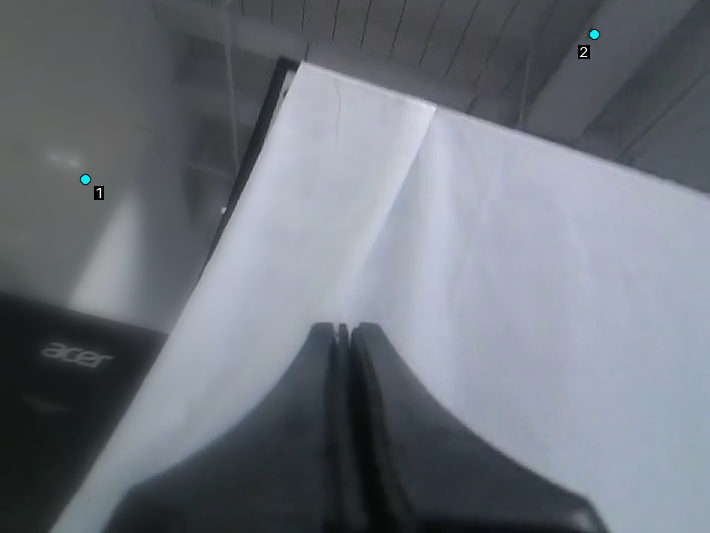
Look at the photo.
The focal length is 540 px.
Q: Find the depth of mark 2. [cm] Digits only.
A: 279.5
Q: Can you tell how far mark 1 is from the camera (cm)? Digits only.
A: 416.2
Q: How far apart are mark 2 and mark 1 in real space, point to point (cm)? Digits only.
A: 356.3
